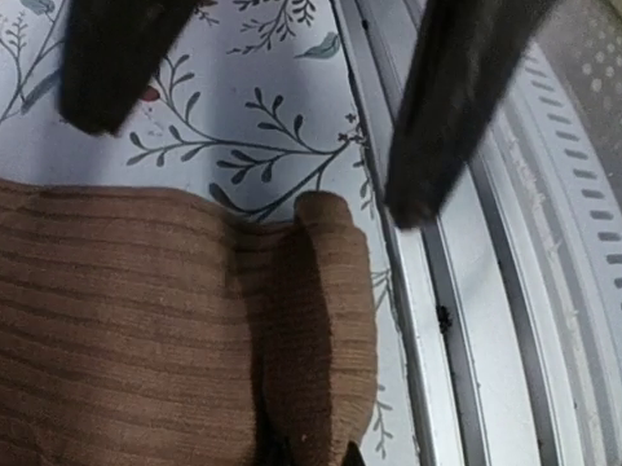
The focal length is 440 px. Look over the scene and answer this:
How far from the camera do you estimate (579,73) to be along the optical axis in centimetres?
22.6

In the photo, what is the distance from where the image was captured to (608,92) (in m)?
0.227

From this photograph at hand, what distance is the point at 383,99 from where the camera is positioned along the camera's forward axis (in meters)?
0.167

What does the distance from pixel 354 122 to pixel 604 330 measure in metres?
0.125

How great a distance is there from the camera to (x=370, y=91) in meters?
0.167

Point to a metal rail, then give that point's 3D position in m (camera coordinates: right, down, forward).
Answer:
(525, 360), at (0.071, 0.042, 0.129)

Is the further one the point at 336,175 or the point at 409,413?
the point at 336,175

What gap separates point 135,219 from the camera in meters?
0.110

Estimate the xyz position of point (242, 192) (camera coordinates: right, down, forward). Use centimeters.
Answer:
(-2.1, -1.2, 13.2)

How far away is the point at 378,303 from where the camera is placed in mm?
126

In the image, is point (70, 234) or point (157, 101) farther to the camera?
point (157, 101)

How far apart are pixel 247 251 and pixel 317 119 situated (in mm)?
61

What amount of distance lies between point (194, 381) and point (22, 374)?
0.043m

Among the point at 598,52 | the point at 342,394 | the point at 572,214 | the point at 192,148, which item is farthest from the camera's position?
the point at 598,52

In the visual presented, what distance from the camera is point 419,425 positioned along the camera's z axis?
11.3 centimetres

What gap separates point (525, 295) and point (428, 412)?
5.7 cm

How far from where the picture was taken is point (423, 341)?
0.405 feet

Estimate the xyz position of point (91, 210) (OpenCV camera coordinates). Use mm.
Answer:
(-59, -6, 108)
